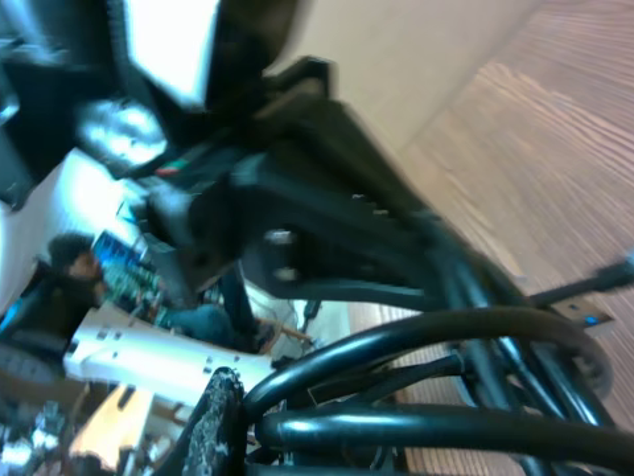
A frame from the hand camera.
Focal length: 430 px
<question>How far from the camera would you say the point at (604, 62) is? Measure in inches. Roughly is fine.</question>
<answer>Roughly 22 in.</answer>
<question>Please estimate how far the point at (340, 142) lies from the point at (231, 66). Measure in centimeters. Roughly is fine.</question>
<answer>Roughly 5 cm.</answer>
